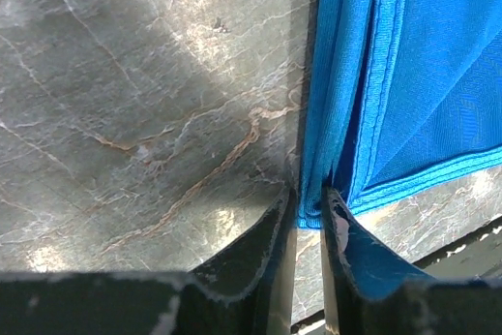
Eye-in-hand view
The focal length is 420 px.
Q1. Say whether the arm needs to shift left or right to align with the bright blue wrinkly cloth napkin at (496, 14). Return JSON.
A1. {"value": "right"}

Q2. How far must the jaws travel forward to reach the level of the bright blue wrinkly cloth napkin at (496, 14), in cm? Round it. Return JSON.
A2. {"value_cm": 6}

